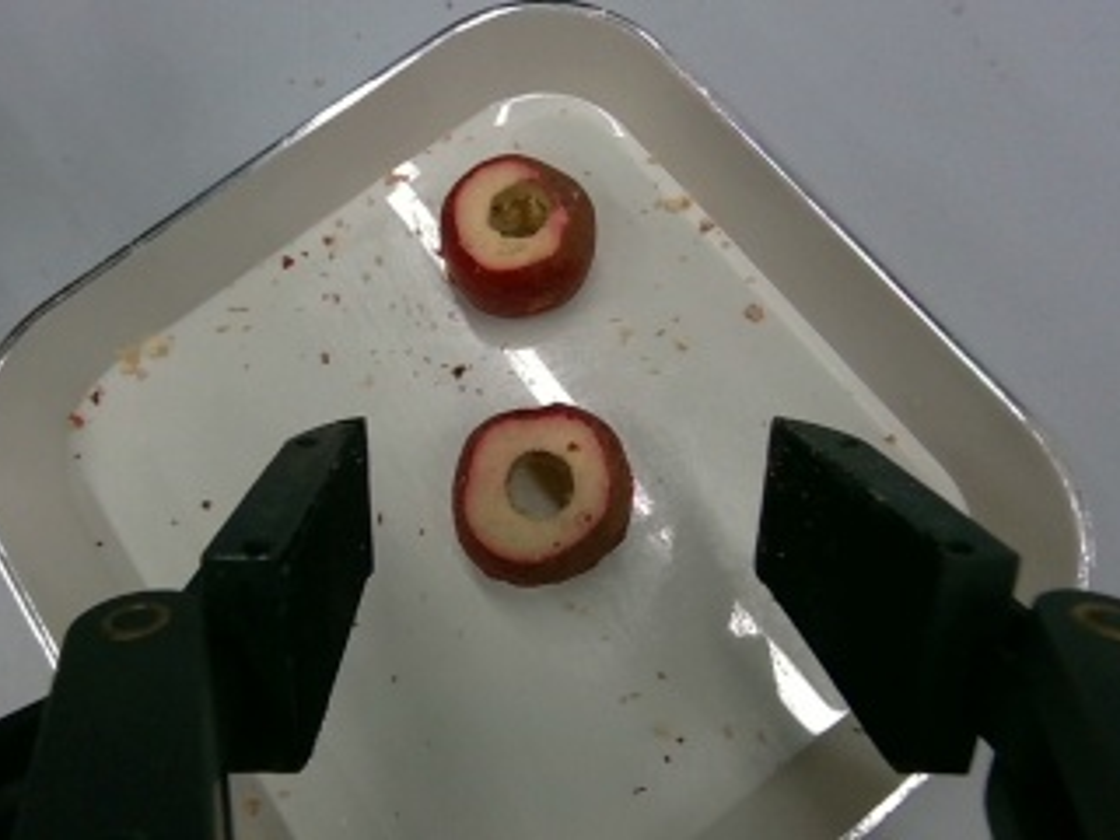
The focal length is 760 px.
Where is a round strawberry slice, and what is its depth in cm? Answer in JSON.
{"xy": [544, 481], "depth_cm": 12.5}
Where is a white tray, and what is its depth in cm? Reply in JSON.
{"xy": [610, 705], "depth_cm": 13.0}
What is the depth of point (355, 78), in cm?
16.9
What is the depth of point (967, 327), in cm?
14.4
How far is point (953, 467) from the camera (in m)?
0.13
